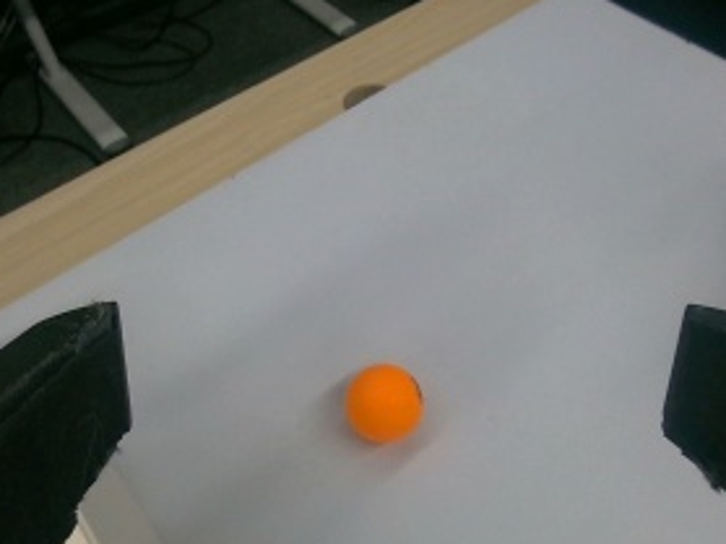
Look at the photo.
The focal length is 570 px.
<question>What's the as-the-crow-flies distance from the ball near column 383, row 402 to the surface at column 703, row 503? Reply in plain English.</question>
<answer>roughly 17.4 centimetres</answer>
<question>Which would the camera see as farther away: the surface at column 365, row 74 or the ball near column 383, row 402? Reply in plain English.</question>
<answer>My answer is the surface at column 365, row 74.</answer>
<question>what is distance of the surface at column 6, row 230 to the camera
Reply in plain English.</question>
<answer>Somewhere near 41.1 centimetres.</answer>
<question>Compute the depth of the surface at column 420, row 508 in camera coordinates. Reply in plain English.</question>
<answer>About 28.8 centimetres.</answer>
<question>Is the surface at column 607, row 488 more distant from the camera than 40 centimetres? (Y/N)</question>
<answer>N</answer>
